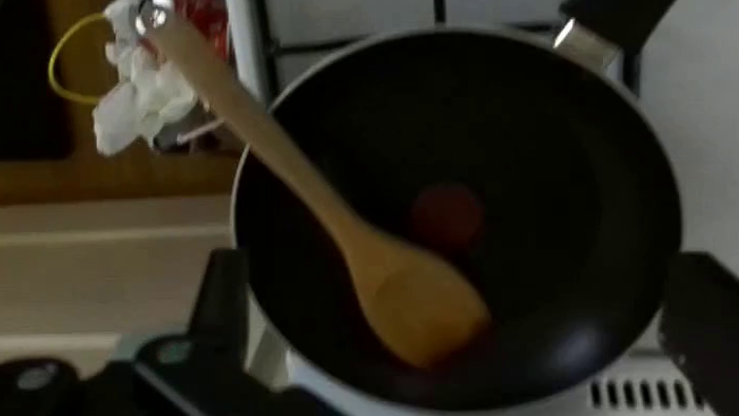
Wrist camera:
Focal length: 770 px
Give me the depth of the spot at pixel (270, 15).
About 49.8 cm.
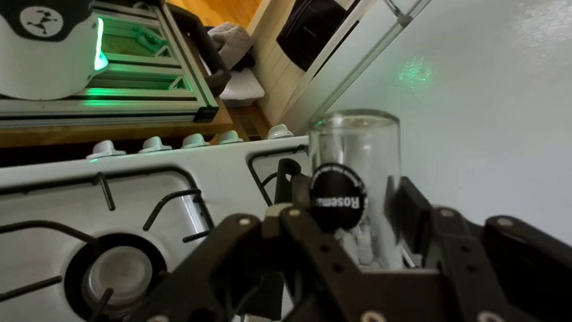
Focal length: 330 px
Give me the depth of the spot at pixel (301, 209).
About 12.8 cm.
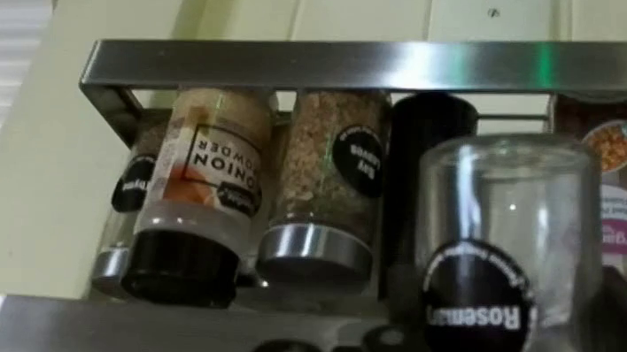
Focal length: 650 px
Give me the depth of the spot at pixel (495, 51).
About 26.2 cm.
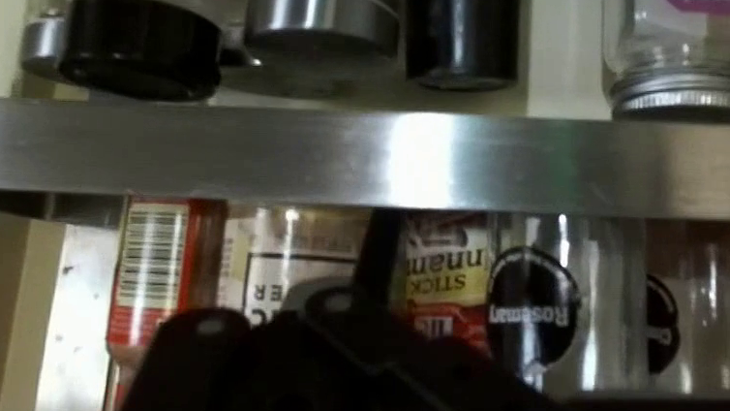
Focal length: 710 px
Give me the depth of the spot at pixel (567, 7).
About 26.4 cm.
